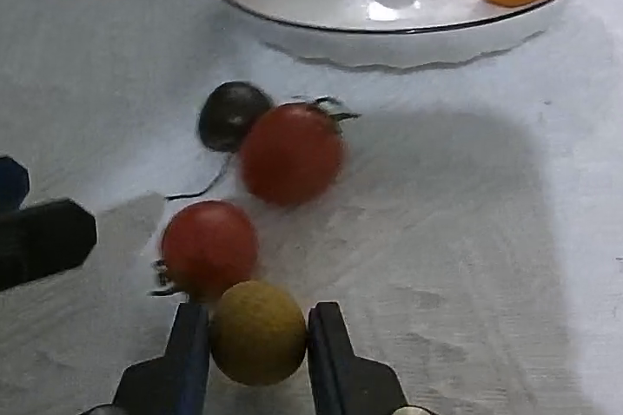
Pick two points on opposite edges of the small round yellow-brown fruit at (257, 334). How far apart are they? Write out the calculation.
Real size ≈ 2.5 cm
Edges: (255, 385), (261, 281)
Size in the image = √((261 - 255)² + (385 - 281)²) = 104 px
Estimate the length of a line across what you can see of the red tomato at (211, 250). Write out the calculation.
Real size ≈ 2.7 cm
Edges: (160, 250), (257, 250)
Size in the image = 257 - 160 = 97 px
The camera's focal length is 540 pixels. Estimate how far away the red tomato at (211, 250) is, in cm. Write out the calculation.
Distance from the camera = focal length · real size / size in the image = 540 · 2.7 / 97 = 15.0 cm
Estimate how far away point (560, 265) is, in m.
0.13
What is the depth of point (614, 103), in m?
0.16
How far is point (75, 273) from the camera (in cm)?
17.2
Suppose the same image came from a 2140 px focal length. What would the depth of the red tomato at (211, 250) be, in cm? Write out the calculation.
Distance from the camera = focal length · real size / size in the image = 2140 · 2.7 / 97 = 59.6 cm
